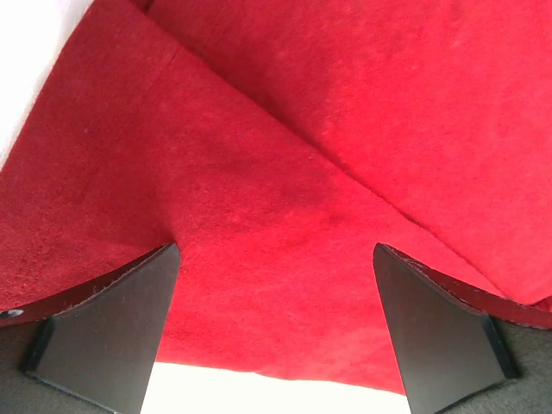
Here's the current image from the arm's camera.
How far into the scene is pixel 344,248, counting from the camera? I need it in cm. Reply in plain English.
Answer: It's 18.9cm away.
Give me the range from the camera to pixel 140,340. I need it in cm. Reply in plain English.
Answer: It's roughly 11.0cm from the lens.
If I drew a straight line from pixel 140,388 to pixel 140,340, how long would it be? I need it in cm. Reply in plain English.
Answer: It's about 1.6cm.
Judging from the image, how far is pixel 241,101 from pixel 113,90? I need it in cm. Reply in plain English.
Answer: ~4.6cm
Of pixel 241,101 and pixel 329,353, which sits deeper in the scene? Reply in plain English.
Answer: My answer is pixel 329,353.
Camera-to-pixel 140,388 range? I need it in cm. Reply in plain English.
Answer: Pixel 140,388 sits about 11.0cm away.
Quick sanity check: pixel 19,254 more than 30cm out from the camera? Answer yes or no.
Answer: No.
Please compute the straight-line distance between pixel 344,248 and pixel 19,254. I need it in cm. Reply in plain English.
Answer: Approximately 15.1cm.
